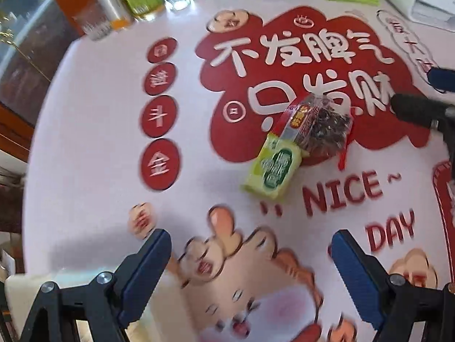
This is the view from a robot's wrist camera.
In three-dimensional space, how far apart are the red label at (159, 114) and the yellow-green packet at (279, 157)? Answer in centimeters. Approximately 16.6 cm
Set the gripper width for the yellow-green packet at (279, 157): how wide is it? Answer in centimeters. Approximately 3.9 cm
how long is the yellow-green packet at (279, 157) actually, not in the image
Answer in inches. Approximately 2.5 in
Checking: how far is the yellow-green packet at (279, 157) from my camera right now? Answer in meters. Approximately 0.222 m
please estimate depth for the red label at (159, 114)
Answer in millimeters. Approximately 271 mm
